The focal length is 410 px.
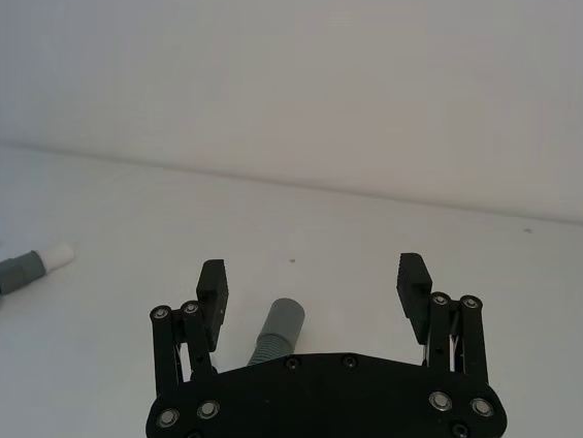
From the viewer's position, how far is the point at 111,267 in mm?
455

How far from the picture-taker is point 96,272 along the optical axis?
0.447 m

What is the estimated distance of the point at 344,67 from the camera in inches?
21.28

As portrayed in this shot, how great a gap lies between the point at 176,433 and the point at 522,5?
1.764ft

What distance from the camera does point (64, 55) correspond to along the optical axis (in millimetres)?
658

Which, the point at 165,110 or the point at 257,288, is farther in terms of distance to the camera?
the point at 165,110

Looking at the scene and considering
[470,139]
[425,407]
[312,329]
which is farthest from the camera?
[470,139]

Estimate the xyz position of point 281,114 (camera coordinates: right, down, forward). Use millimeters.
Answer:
(-15, -156, 604)

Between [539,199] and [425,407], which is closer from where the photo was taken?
[425,407]

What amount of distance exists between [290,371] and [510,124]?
20.32 inches

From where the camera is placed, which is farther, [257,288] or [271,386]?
[257,288]

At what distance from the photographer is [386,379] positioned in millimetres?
116

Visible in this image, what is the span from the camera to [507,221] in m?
0.551

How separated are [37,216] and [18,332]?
0.771 ft

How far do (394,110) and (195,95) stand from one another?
30.4 cm

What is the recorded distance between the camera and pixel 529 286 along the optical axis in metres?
0.438

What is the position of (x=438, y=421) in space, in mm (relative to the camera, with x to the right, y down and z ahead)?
(38, 53, 104)

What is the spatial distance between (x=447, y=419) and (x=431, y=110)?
497 mm

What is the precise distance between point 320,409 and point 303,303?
12.11 inches

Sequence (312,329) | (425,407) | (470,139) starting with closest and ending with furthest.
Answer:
(425,407) < (312,329) < (470,139)

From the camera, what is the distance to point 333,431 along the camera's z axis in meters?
0.103

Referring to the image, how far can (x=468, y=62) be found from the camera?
0.493m

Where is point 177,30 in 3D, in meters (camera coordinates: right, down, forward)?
(-0.165, -0.274, 0.586)
